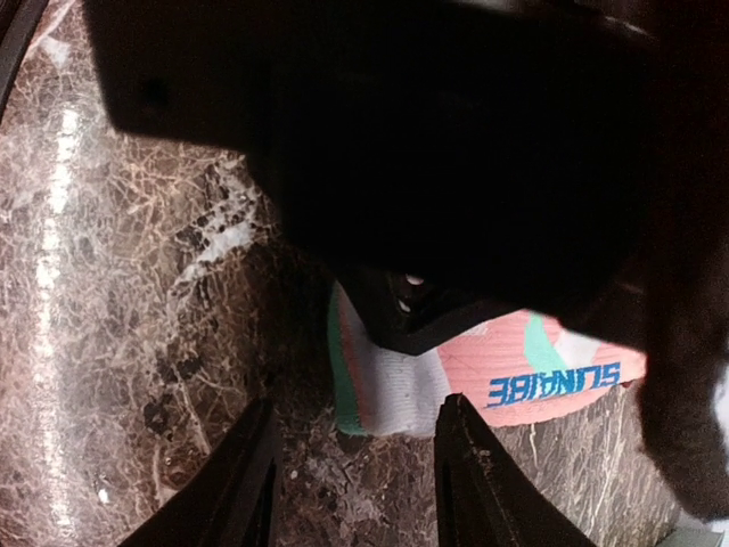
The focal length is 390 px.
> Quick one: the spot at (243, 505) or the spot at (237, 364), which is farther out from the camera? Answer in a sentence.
For the spot at (237, 364) versus the spot at (243, 505), the deeper object is the spot at (237, 364).
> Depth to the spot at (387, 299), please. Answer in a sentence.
The camera sees the spot at (387, 299) at a depth of 9.5 cm.
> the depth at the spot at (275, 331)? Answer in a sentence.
The spot at (275, 331) lies at roughly 12.2 cm from the camera.
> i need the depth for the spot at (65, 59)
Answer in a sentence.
In camera coordinates, the spot at (65, 59) has a depth of 9.2 cm.
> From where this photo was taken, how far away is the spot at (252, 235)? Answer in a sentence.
The range from the camera to the spot at (252, 235) is 12.1 cm.
